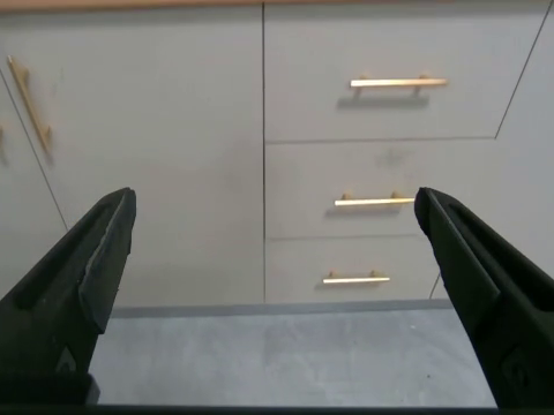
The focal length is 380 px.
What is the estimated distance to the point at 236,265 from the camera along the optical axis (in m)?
0.780

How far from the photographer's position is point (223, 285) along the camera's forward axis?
818 millimetres

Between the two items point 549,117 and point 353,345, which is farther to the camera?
point 353,345

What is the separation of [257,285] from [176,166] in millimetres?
333

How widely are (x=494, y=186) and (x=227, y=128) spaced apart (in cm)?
49.5

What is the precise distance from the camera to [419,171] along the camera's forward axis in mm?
673

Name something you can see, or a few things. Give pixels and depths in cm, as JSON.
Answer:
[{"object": "drawers", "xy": [389, 127], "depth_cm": 61.5}]

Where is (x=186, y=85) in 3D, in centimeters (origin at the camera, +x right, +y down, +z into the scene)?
(-13.3, -17.9, 54.6)

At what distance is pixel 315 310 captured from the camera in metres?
0.944

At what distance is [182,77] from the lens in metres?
0.538

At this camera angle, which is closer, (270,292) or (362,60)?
(362,60)

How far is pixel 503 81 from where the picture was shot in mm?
588

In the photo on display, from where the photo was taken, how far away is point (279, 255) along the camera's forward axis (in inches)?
30.19

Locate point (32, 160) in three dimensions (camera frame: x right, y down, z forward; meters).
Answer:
(-0.414, -0.079, 0.611)

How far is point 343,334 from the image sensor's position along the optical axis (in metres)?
0.909

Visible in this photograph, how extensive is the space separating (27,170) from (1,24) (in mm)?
239

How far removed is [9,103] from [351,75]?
517mm
